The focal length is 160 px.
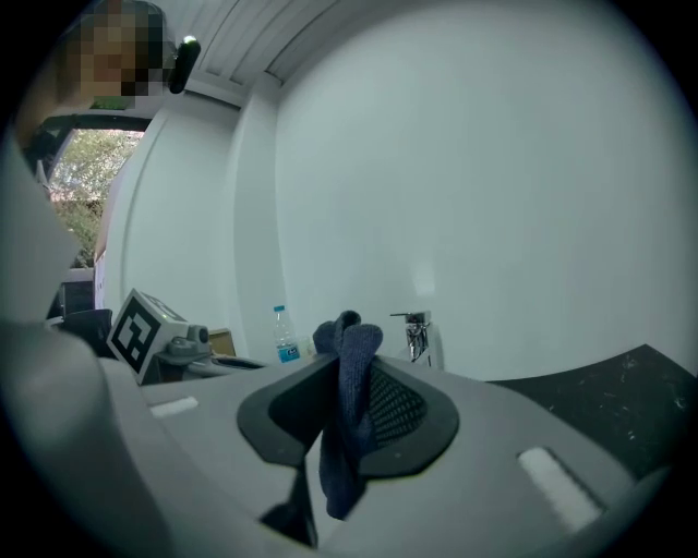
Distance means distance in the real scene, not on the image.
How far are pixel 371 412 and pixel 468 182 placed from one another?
0.397 metres

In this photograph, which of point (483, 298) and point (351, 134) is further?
point (351, 134)

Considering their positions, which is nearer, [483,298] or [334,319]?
[483,298]

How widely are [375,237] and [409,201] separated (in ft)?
0.390

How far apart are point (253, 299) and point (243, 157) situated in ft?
2.233

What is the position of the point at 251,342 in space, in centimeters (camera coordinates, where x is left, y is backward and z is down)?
(36.0, -51.9, 24.0)

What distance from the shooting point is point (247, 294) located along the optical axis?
0.547 meters

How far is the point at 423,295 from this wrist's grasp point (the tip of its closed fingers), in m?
0.284

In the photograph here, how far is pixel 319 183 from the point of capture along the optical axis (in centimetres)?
53.2

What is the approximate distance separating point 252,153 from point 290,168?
0.871ft

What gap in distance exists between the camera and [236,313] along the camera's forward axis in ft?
1.802

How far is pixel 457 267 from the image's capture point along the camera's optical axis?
0.965 ft

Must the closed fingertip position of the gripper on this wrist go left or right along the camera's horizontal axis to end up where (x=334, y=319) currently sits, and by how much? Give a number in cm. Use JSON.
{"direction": "left", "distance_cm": 4.5}

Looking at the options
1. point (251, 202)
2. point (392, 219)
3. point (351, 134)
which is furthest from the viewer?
point (251, 202)

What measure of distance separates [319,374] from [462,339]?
32.8 centimetres

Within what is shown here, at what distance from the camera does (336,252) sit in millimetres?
489

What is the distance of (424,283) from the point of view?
337 mm

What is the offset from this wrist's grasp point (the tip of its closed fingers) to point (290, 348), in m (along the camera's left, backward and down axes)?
(0.161, -0.315, 0.147)

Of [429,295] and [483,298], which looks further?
[429,295]

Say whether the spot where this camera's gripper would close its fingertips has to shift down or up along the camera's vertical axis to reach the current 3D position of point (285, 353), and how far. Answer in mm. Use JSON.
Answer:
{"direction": "down", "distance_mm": 160}

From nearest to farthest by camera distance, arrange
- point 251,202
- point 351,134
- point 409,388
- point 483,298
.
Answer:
point 409,388 < point 483,298 < point 351,134 < point 251,202

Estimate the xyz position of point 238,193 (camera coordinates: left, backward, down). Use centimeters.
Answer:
(48.0, -57.9, -35.4)

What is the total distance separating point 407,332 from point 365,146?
507 mm

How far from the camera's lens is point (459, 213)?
283 mm

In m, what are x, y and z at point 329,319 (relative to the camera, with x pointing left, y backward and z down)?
(0.067, -0.513, 0.139)

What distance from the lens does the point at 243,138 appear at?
0.614 meters

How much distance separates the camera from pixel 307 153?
576 millimetres
